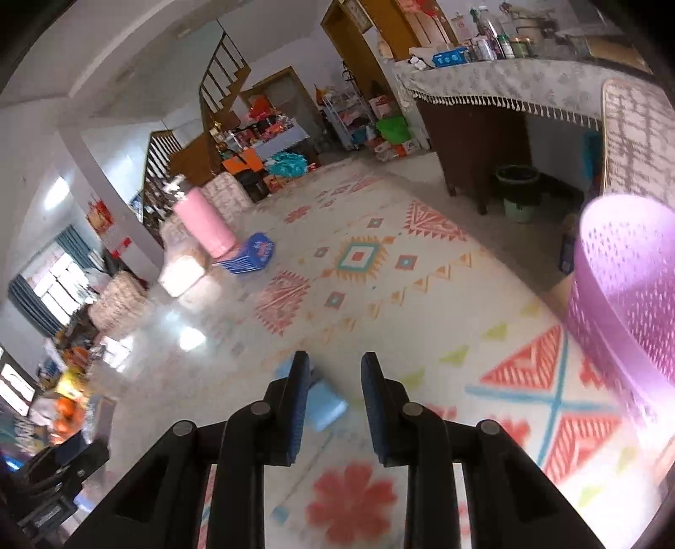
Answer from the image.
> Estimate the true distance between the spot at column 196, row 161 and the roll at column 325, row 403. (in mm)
4444 mm
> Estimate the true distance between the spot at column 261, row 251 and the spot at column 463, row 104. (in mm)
1184 mm
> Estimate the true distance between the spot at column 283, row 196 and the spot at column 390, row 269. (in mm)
436 mm
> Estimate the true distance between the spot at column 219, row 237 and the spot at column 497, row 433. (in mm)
515 mm
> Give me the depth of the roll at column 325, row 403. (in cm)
14.5 cm
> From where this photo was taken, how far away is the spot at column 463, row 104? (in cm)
85.1 cm
